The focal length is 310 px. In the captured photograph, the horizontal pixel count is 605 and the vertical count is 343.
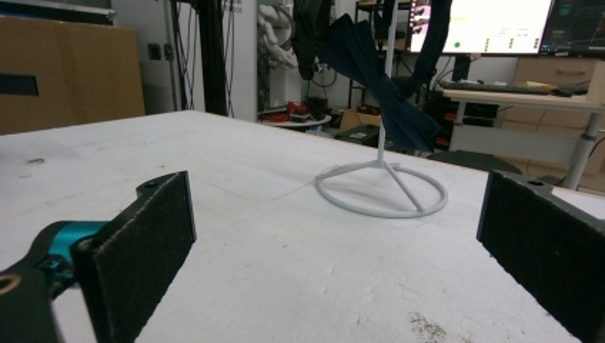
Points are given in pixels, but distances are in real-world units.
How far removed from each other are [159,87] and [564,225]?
2.522 meters

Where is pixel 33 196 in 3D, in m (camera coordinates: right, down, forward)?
(-0.256, 0.024, 0.293)

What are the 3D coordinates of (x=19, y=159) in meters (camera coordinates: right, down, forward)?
(-0.354, -0.014, 0.385)

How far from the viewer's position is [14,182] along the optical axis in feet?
1.055

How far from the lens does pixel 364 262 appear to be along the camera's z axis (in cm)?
21.6

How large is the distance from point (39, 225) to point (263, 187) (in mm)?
190

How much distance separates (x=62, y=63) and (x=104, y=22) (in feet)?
1.544

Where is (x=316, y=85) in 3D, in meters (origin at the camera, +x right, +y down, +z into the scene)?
(0.158, -1.006, 3.645)

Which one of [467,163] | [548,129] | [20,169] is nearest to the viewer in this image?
[20,169]

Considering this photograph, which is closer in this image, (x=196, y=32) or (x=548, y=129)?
(x=196, y=32)

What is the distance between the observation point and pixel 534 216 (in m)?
0.071

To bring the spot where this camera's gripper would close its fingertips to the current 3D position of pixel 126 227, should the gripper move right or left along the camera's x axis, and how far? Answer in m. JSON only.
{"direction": "left", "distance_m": 0.045}

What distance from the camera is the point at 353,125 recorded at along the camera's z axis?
2826 mm

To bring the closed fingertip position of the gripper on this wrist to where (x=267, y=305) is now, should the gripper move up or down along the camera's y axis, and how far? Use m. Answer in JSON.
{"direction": "down", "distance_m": 0.070}

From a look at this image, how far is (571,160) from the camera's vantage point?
1568mm

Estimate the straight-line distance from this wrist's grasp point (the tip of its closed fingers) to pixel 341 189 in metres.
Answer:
0.223

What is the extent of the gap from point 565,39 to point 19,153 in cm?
193.5

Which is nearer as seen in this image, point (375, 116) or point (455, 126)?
point (455, 126)

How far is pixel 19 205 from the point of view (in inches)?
10.88

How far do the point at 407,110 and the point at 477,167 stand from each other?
99.4cm

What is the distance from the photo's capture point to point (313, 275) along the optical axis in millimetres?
202

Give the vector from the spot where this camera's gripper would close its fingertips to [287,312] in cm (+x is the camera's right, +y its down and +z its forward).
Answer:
(-1.7, 7.2, 6.0)

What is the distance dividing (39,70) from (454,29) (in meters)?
2.065

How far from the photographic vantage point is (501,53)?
148.4 centimetres

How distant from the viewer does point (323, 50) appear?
231 millimetres

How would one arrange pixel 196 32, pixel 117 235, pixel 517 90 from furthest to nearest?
pixel 196 32
pixel 517 90
pixel 117 235
